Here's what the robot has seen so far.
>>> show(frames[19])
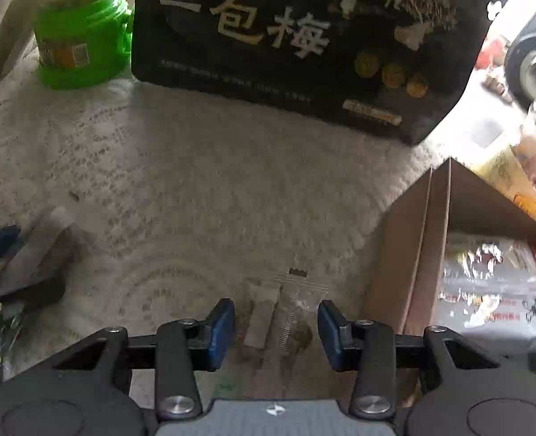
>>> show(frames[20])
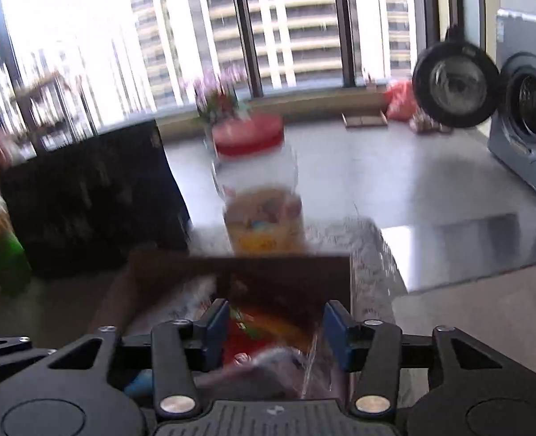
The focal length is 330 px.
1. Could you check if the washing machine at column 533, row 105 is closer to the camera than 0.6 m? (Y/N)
N
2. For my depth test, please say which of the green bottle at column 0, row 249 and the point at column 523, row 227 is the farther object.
the point at column 523, row 227
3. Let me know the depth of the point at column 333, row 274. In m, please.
0.255 m
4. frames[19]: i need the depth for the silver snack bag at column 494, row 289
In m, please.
0.141 m
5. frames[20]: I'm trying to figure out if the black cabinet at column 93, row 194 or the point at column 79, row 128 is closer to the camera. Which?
the black cabinet at column 93, row 194
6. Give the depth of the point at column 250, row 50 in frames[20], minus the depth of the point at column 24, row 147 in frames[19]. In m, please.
1.944 m
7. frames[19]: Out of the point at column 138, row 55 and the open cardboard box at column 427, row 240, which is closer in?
the open cardboard box at column 427, row 240
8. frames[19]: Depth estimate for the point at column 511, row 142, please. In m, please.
0.209 m
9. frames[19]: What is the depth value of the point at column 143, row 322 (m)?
0.155 m
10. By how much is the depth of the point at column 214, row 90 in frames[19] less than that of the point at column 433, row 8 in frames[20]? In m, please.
1.559 m
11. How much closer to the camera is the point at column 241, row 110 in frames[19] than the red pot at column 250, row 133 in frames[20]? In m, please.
0.049 m
